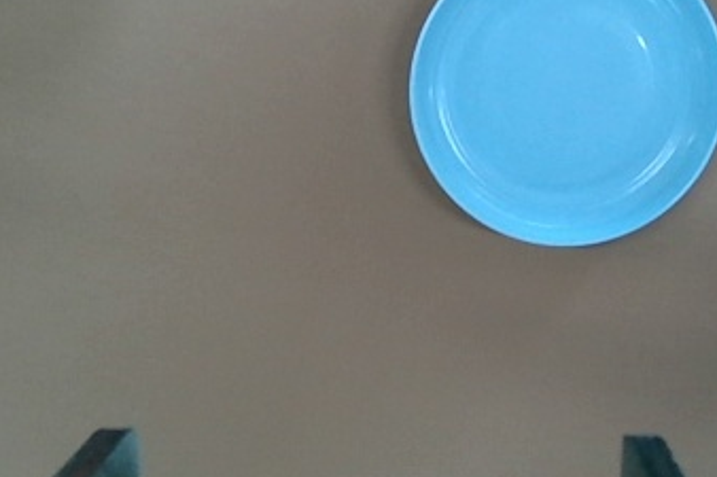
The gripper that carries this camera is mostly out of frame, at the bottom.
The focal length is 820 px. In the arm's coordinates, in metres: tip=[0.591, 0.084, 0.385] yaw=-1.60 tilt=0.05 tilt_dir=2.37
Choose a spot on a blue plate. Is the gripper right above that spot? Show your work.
Blue plate: at (569, 87)
Going straight down, the gripper lands at: (438, 161)
Error right in the image ≈ 0.085 m
Error up in the image ≈ 0.046 m
Image right, in the arm's axes = (cos(yaw), sin(yaw)) = (cos(-1.60), sin(-1.60)) = (-0.029, -1.000)
Image up, in the arm's axes = (-sin(yaw), cos(yaw)) = (1.000, -0.029)
Move = error right × image right + error up × image up = 0.085 × (-0.029, -1.000) + 0.046 × (1.000, -0.029) = (0.044, -0.086) m
New position = tip + move = (0.591, 0.084) + (0.044, -0.086) = (0.635, -0.002) m
Distance to move = √(0.044² + (-0.086)²) = 0.097 m
Lined up (within 0.02 m)? 0.097 ≥ 0.02, so no
